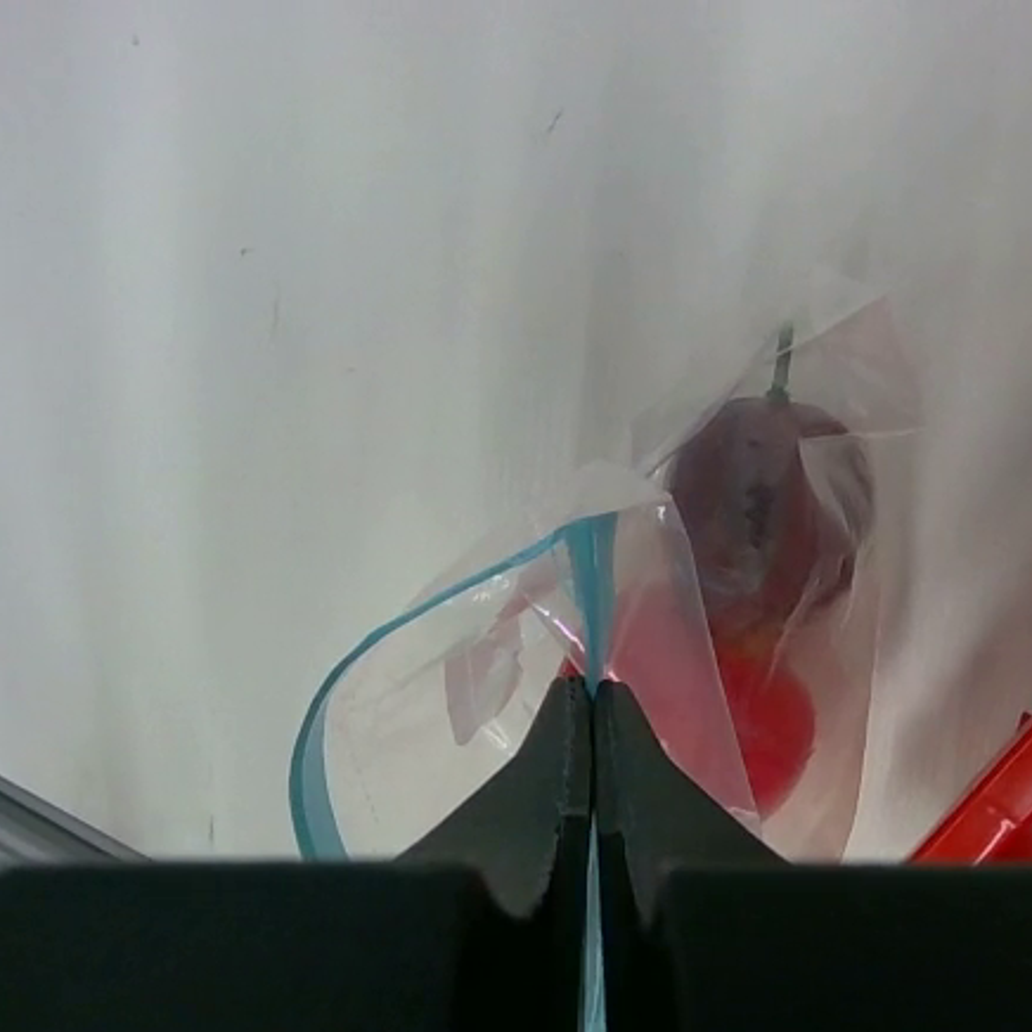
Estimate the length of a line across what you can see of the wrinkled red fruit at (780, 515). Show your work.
Physical size: about 7.2 cm
Opposite edges: (745, 399), (809, 612)
Size in pixels = sqrt((809 - 745)^2 + (612 - 399)^2) = 222 px
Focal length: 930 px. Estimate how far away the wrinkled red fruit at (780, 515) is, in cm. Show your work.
Distance = focal length * physical size / size in pixels = 930 * 7.2 / 222 = 30.2 cm
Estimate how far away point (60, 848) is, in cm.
57.8
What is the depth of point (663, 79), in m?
0.29
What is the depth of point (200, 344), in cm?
41.9
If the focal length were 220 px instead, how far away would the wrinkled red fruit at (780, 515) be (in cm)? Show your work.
Distance = focal length * physical size / size in pixels = 220 * 7.2 / 222 = 7.1 cm
